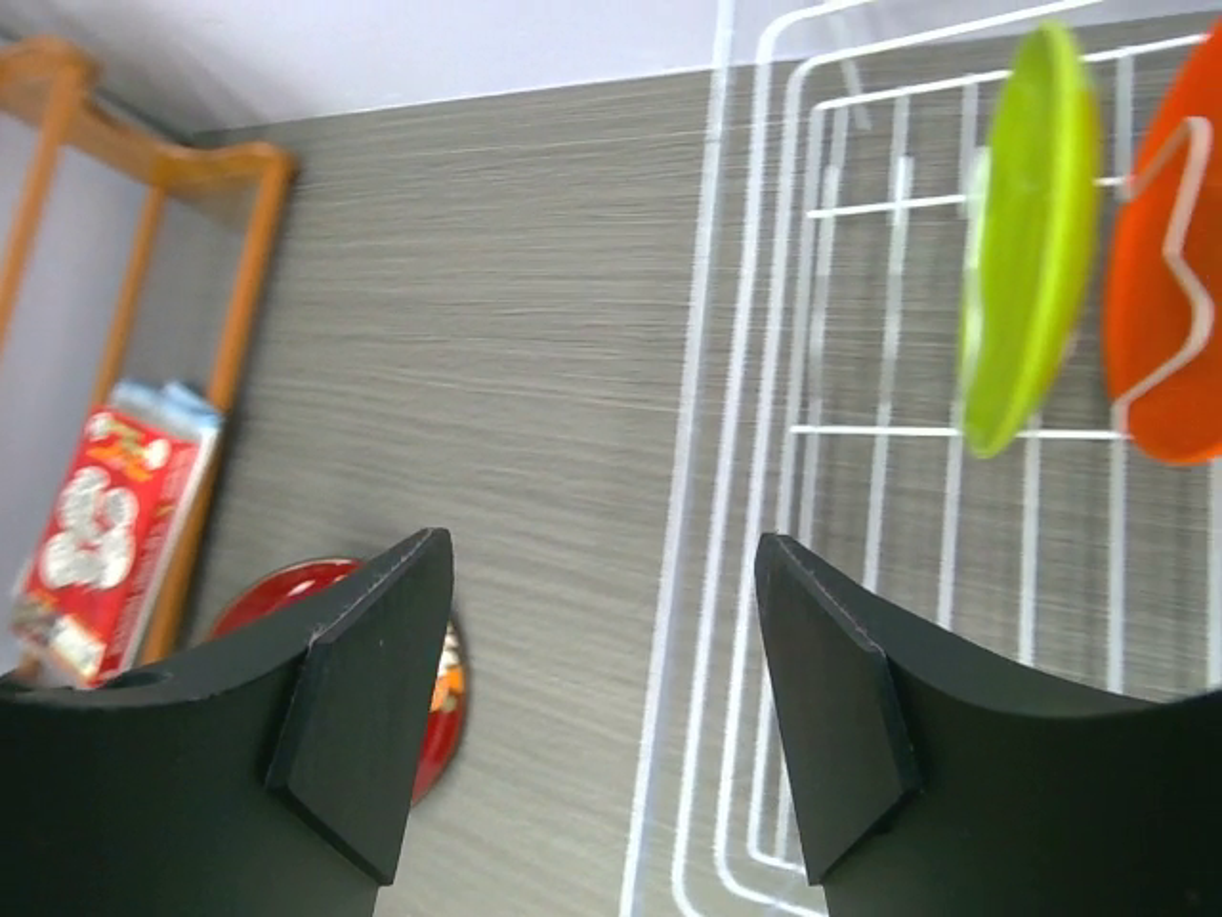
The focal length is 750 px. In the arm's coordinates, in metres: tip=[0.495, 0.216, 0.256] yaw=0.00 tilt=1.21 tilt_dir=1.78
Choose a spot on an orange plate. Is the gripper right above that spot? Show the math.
Orange plate: at (1177, 415)
Going straight down, the gripper lands at: (841, 621)
Offset right in the picture ~ 0.129 m
Offset up in the picture ~ 0.060 m
Picture right, in the arm's axes = (cos(yaw), sin(yaw)) = (cos(0.00), sin(0.00)) = (1.000, 0.000)
Picture up, in the arm's axes = (-sin(yaw), cos(yaw)) = (0.000, 1.000)
Move = offset right * picture right + offset up * picture up = 0.129 * (1.000, 0.000) + 0.060 * (0.000, 1.000) = (0.129, 0.060) m
Target = tip + move = (0.495, 0.216) + (0.129, 0.060) = (0.624, 0.276) m
Length of the move = sqrt(0.129**2 + 0.060**2) = 0.142 m
Lined up (within 0.02 m)? 0.142 >= 0.02, so no
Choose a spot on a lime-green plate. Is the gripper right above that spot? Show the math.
Lime-green plate: at (1037, 205)
Going straight down, the gripper lands at: (841, 621)
Offset right in the picture ~ 0.094 m
Offset up in the picture ~ 0.112 m
Picture right, in the arm's axes = (cos(yaw), sin(yaw)) = (cos(0.00), sin(0.00)) = (1.000, 0.000)
Picture up, in the arm's axes = (-sin(yaw), cos(yaw)) = (0.000, 1.000)
Move = offset right * picture right + offset up * picture up = 0.094 * (1.000, 0.000) + 0.112 * (0.000, 1.000) = (0.094, 0.112) m
Target = tip + move = (0.495, 0.216) + (0.094, 0.112) = (0.589, 0.328) m
Length of the move = sqrt(0.094**2 + 0.112**2) = 0.146 m
Lined up (within 0.02 m)? 0.146 >= 0.02, so no
